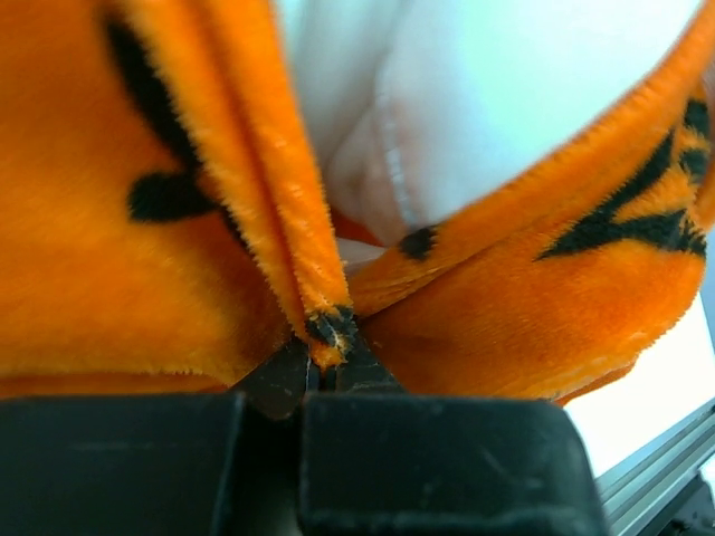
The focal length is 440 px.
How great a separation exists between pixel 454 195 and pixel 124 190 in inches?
3.62

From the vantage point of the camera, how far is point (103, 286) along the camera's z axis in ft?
0.405

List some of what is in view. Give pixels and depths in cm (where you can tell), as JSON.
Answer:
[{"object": "pillowcase", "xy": [134, 280], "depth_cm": 12.5}, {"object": "pillow", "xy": [503, 102]}]

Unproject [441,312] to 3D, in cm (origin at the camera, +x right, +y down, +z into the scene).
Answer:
(2.8, 1.2, 13.5)

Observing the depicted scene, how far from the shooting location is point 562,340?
0.127m

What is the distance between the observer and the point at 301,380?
8.8 centimetres

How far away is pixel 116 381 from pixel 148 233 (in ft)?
0.165

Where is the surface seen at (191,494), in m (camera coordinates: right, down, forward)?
(-0.011, 0.016, 0.032)

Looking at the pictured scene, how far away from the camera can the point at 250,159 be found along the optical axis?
0.106 metres

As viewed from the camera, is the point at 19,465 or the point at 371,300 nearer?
the point at 19,465

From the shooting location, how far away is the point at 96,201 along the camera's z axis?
0.120 metres

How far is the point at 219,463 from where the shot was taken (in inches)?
1.38

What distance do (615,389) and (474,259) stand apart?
296 millimetres

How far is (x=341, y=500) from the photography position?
0.030 metres

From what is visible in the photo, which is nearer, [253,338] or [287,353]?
[287,353]

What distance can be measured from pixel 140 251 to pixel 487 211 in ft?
0.326

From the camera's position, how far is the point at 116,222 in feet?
0.401
